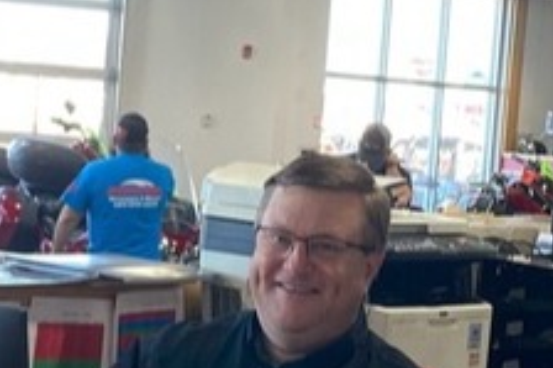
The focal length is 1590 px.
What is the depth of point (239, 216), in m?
4.51
